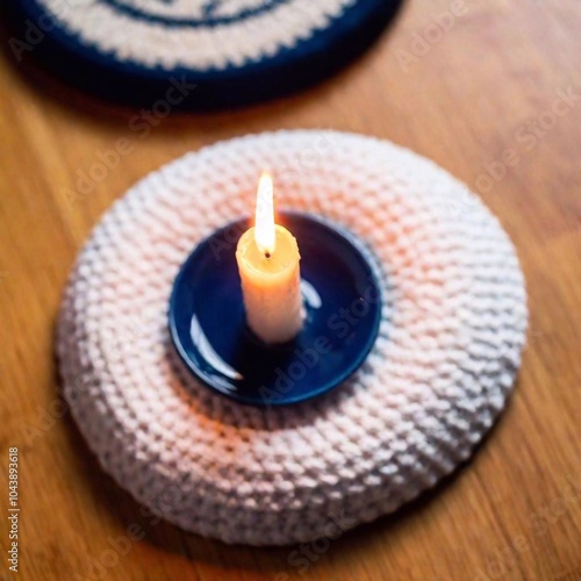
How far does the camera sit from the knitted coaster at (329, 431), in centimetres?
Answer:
The camera is separated from the knitted coaster at (329, 431) by 50.6 centimetres.
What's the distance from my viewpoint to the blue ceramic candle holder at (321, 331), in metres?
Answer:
From the viewpoint of this photo, the blue ceramic candle holder at (321, 331) is 0.535 metres away.
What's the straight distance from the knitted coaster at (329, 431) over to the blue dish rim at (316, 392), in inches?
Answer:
The segment joining the knitted coaster at (329, 431) and the blue dish rim at (316, 392) has a length of 0.7 inches.
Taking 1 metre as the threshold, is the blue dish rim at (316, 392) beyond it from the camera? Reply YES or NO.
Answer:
NO
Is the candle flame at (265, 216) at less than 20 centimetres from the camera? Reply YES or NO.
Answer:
NO
